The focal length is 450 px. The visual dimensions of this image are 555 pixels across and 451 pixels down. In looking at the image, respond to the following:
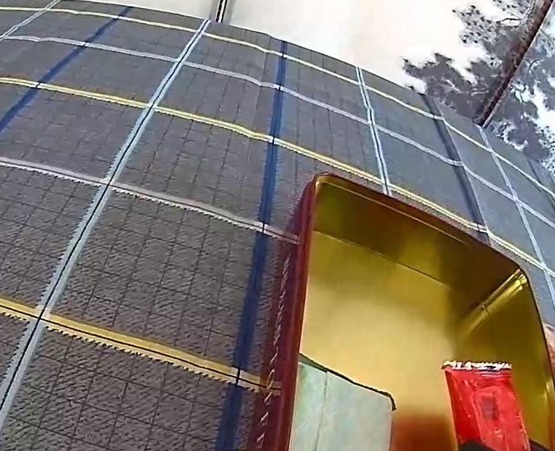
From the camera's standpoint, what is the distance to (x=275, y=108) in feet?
1.375

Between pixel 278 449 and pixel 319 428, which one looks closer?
pixel 278 449

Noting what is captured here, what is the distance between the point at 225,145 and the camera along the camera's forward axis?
0.347m

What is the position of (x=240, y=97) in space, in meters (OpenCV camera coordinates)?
(-0.030, -0.123, 0.415)

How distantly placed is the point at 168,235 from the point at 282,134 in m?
0.170

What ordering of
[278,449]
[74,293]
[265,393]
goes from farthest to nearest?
1. [74,293]
2. [265,393]
3. [278,449]

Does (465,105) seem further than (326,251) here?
Yes

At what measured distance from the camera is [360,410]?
0.202 meters

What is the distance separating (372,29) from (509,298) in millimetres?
563

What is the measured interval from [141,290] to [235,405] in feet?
0.259

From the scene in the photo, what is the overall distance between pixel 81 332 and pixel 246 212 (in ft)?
0.455

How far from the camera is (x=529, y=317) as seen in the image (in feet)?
0.893

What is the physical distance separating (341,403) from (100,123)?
0.865 feet

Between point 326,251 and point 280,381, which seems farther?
point 326,251

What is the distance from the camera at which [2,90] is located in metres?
0.328

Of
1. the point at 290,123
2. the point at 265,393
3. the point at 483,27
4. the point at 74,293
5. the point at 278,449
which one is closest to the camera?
the point at 278,449

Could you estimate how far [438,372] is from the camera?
26.1cm

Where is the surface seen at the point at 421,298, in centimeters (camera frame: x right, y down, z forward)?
(10.3, 4.5, 30.1)

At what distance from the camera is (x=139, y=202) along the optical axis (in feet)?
0.898

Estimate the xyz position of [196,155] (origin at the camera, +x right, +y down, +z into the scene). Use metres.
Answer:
(-0.058, -0.053, 0.326)

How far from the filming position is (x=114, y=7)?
534 mm

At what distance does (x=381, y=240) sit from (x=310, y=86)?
0.250 meters

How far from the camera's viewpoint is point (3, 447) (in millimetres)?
144
